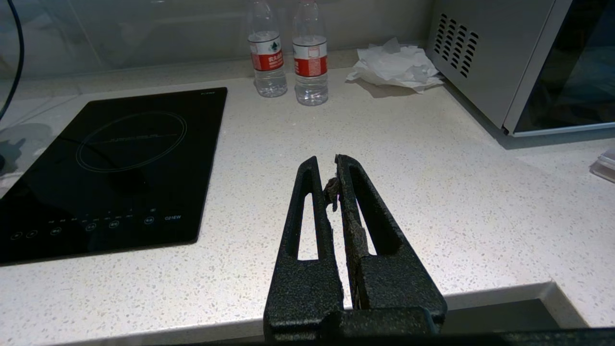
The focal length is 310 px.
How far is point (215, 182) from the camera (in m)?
0.463
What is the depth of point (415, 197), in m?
0.419
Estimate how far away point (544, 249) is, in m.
0.350
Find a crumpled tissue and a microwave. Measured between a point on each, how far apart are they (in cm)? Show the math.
Crumpled tissue: pixel (394, 65), depth: about 66.2 cm
Microwave: pixel (485, 53), depth: about 49.7 cm
Difference in the image plane: about 10.8 cm
Depth difference = 66.2 - 49.7 = 16.5 cm
Distance = sqrt(difference in the image plane^2 + depth difference^2) = sqrt(10.8^2 + 16.5^2) = 19.7 cm
